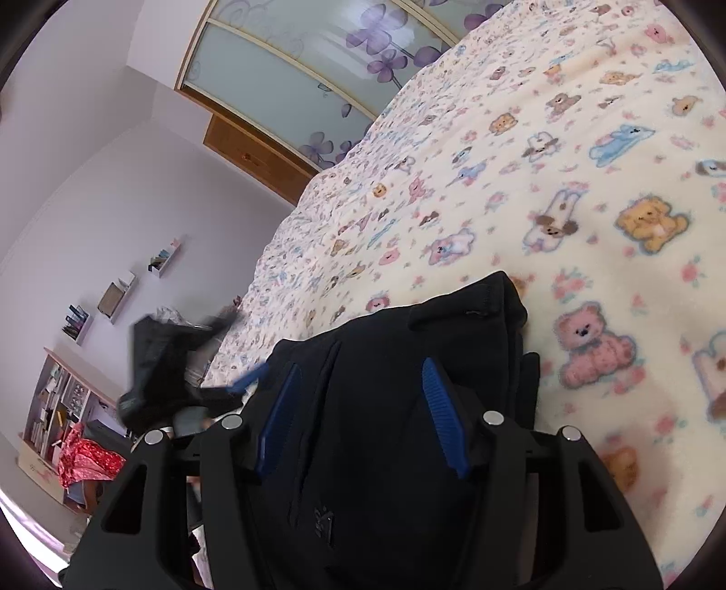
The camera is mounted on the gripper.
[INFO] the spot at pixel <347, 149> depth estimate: 2.05 m.
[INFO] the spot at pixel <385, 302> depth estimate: 0.23 m.
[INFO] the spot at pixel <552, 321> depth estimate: 0.10 m.
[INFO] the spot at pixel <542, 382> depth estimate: 0.09 m.
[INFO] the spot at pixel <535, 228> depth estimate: 0.13 m.
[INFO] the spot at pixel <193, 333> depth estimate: 0.19 m.
